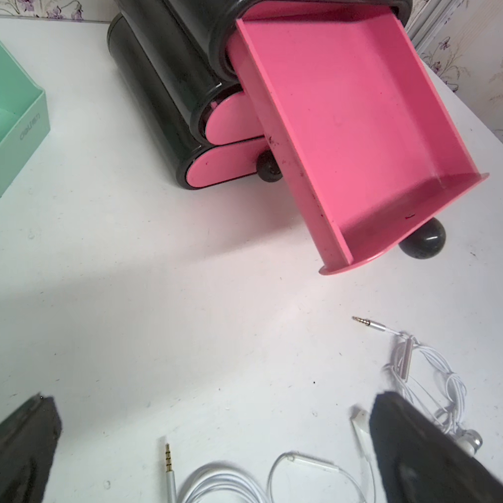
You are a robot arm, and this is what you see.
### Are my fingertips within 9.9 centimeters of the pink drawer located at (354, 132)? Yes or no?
no

